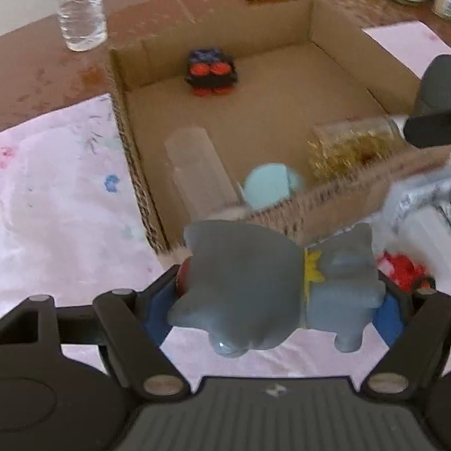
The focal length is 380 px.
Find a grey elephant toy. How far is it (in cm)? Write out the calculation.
Position in the image: (250, 285)
Endpoints: (178, 287), (385, 292)
Size in pixels = √((385 - 178)² + (292 - 287)²) = 207 px
Actual size ≈ 6.7 cm
Distance = focal length × actual size / size in pixels = 380 × 6.7 / 207 = 12.3 cm
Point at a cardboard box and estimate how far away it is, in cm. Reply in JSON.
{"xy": [309, 68], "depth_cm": 41.8}
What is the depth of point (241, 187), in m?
0.317
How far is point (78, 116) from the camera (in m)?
0.372
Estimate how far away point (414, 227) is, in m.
0.271
